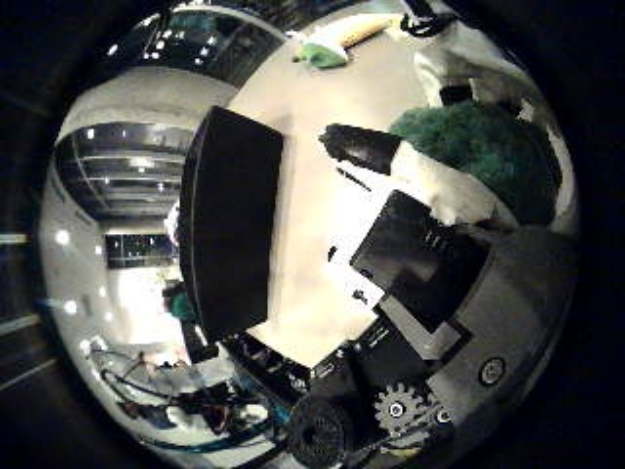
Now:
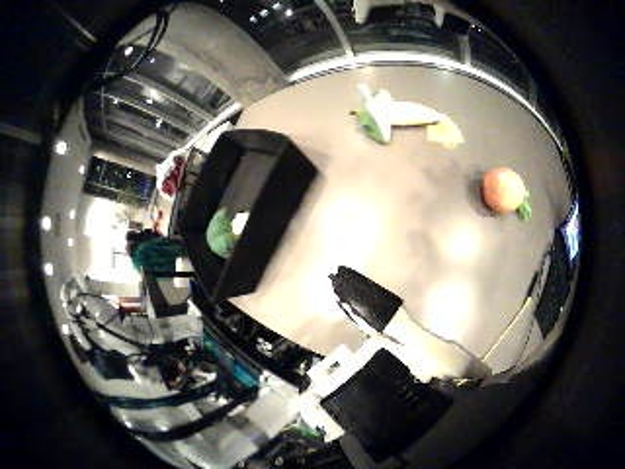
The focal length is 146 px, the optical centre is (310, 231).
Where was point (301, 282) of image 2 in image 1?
[312, 293]
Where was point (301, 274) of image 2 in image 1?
[308, 281]
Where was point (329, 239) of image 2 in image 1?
[327, 211]
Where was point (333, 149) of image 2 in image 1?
[293, 104]
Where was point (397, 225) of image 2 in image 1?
hidden
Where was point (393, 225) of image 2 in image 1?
hidden
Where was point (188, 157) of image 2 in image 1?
hidden
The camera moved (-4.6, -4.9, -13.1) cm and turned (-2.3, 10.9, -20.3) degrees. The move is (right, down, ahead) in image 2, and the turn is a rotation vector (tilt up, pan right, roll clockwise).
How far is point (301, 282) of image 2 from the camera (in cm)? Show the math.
Same point in image 1: (312, 293)
Lens distortion: small
With the camera's turn undone = (312, 293) rotated by (2.3, -10.9, 20.3) degrees = (264, 280)
Parallax in x = 264 - 301 = -37 px
Pixels from centre = 264 - 310 = -46 px
Depth = (focal length * move right - pixels from centre * move ahead) / parallax = (146 * (-4.6) - (-46) * (-13.1)) / (-37) = (-671.6 - 602.6) / (-37) = -1274.2 / (-37) = 34.4 cm
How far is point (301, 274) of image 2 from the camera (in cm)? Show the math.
Same point in image 1: (308, 281)
Lens distortion: small
With the camera's turn undone = (308, 281) rotated by (2.3, -10.9, 20.3) degrees = (264, 267)
Parallax in x = 264 - 301 = -37 px
Pixels from centre = 264 - 310 = -46 px
Depth = (focal length * move right - pixels from centre * move ahead) / parallax = (146 * (-4.6) - (-46) * (-13.1)) / (-37) = (-671.6 - 602.6) / (-37) = -1274.2 / (-37) = 34.4 cm
